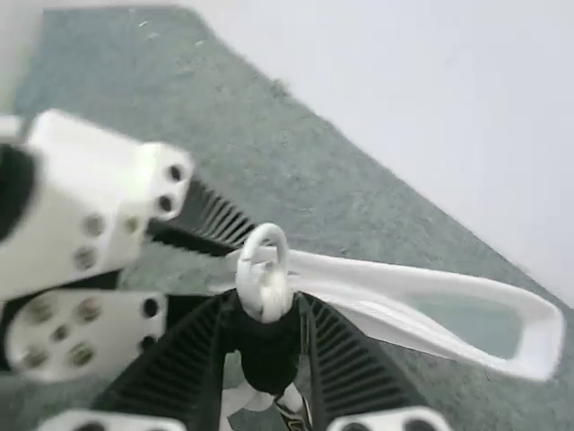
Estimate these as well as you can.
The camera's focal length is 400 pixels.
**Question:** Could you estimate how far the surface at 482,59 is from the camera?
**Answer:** 40 centimetres

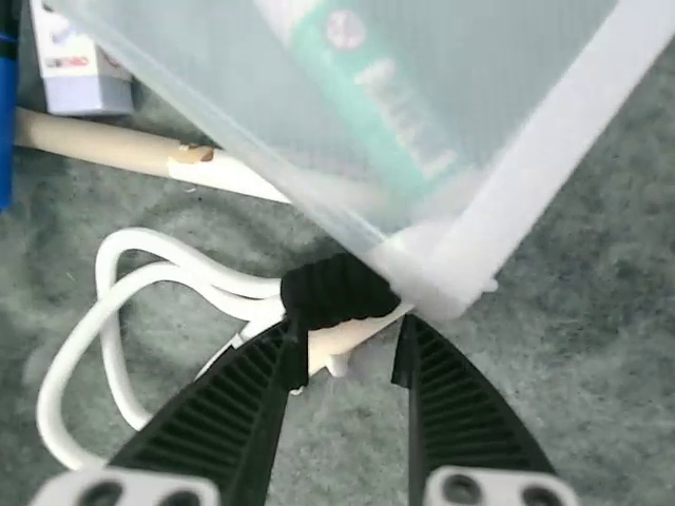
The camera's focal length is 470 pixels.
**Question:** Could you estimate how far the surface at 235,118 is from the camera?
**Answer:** 13 centimetres

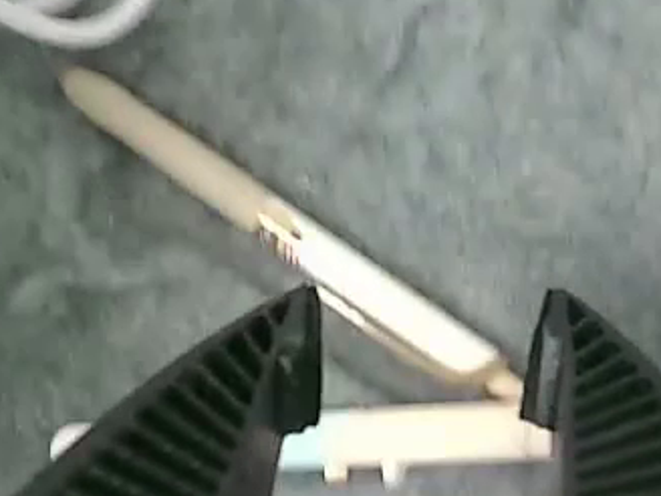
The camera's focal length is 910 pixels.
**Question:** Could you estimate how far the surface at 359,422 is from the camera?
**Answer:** 21 centimetres

